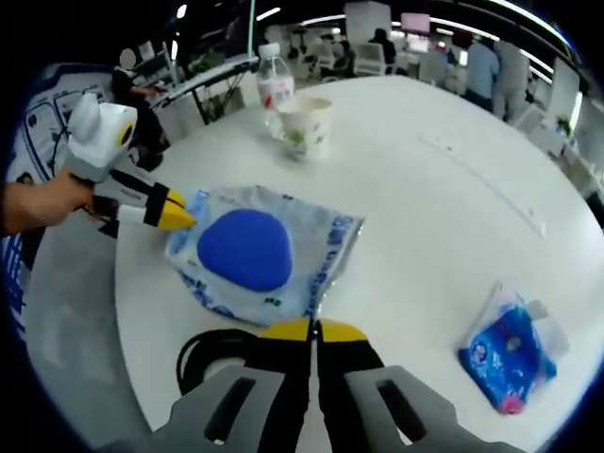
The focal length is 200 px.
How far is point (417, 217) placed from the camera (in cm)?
20.0

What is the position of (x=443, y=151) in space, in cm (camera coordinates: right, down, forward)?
(24.4, -13.3, 27.0)

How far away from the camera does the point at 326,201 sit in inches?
9.08

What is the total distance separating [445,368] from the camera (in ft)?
0.339

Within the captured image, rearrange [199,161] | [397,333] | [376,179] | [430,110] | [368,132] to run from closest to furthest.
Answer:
[397,333]
[376,179]
[368,132]
[199,161]
[430,110]

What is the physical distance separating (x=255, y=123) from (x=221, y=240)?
0.332 m

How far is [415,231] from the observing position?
0.189m

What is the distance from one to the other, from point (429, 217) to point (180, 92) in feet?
1.992

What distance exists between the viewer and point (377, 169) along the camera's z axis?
256mm

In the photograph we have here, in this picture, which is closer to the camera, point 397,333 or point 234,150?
point 397,333

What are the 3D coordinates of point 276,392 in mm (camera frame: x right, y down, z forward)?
(-9, 53, 48)

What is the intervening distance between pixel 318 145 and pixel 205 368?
294mm

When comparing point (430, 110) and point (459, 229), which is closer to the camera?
point (459, 229)

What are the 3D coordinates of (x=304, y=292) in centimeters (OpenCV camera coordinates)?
(0.2, 5.1, 15.1)

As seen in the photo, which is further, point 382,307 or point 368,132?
point 368,132

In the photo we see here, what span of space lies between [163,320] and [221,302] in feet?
0.281

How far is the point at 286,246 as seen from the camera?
0.176 metres

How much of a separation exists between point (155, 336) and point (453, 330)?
29.8 centimetres

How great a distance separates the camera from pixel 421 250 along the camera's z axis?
175 mm

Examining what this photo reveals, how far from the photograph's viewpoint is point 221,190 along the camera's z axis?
0.757 ft

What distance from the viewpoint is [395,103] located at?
0.421 metres

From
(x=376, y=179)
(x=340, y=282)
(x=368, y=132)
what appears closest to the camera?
(x=340, y=282)

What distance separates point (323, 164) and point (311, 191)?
57 mm
